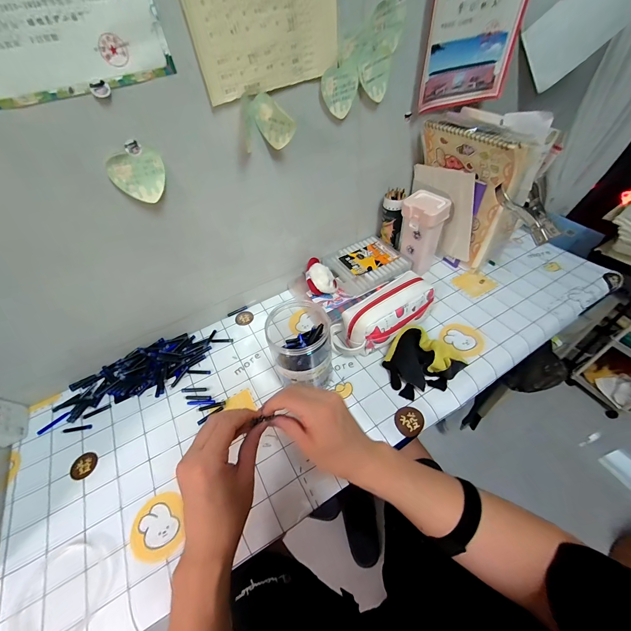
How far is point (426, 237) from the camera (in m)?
0.616
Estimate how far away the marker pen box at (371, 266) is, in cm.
68.7
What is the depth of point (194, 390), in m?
0.535
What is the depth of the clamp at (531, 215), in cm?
55.5
